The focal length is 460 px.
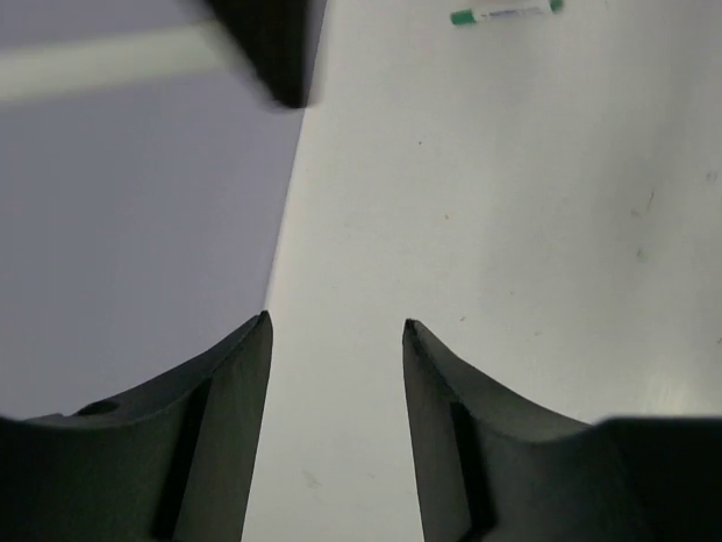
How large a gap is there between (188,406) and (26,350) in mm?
546

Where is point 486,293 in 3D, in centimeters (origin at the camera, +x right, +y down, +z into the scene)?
(12.0, 2.2, 43.5)

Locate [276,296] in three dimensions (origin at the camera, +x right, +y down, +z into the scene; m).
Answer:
(-0.127, 0.037, 0.681)

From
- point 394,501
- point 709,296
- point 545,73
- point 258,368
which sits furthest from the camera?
point 394,501

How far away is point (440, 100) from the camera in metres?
0.506

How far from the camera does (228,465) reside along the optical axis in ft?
0.327

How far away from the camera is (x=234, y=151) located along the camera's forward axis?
63.3cm

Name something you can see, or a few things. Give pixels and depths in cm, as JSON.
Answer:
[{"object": "green cap", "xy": [463, 18], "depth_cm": 49.4}]

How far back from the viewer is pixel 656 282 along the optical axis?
33.8cm

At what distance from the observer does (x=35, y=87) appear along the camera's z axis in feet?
0.419

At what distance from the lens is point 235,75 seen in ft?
2.023

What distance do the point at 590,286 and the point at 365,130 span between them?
34.2cm

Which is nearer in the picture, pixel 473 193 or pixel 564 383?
pixel 564 383

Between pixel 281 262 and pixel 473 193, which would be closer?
pixel 473 193

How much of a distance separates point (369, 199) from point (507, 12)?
0.246 meters

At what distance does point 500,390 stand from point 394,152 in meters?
0.485

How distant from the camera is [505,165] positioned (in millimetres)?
439

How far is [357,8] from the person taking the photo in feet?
2.073
